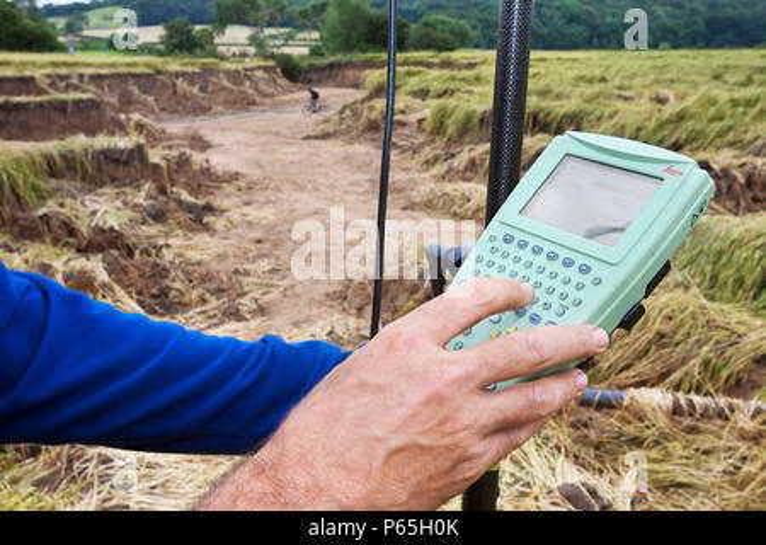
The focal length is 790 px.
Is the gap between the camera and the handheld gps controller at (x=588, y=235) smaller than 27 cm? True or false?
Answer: false
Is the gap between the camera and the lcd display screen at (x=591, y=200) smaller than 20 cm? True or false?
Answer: false
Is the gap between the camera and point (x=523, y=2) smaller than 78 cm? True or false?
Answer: true
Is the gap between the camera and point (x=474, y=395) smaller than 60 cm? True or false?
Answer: true
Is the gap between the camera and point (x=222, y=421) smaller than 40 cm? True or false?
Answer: false
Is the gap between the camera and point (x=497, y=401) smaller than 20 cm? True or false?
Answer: false
